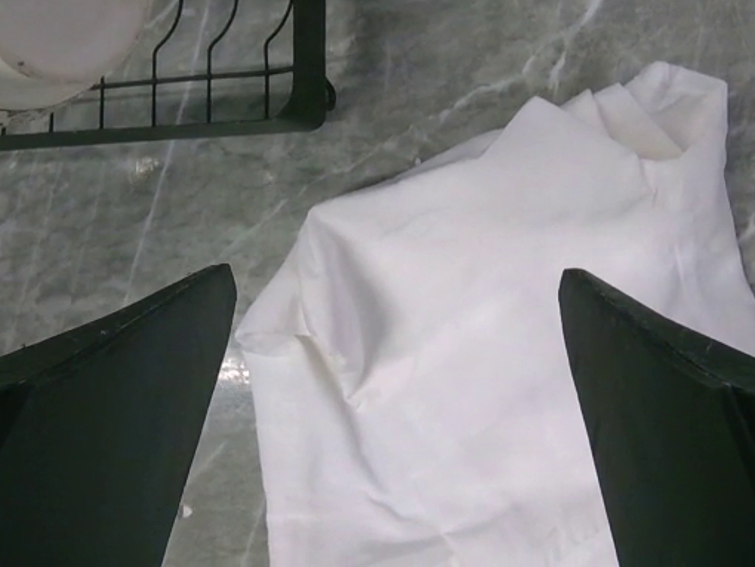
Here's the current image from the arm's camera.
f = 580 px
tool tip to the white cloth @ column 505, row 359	18 cm
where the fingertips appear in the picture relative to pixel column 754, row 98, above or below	below
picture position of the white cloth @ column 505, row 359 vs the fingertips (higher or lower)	lower
